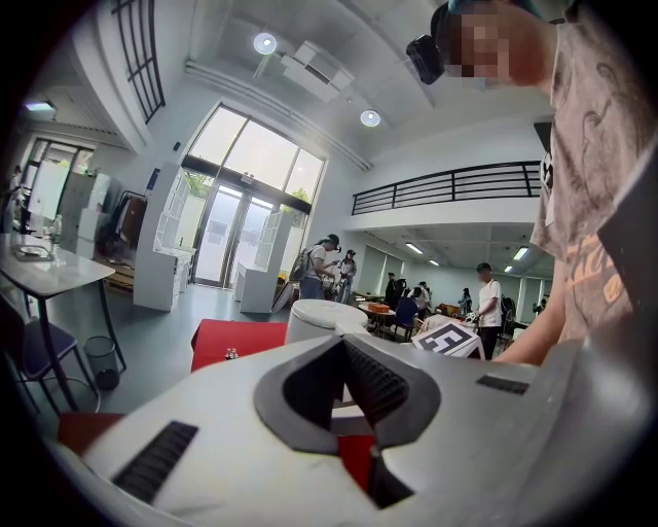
camera-to-spot at pixel column 269, row 170 distance: 116 inches
the spot at pixel column 277, row 173 z distance from camera: 120 inches
sensor-to-spot at pixel column 283, row 349 distance: 3 inches
sensor-to-spot at pixel column 375, row 343 distance: 4 inches
measured depth of the spot at pixel column 296, row 362: 3 inches
the spot at pixel column 269, row 170–the spot at pixel column 277, row 367 distance: 149 inches
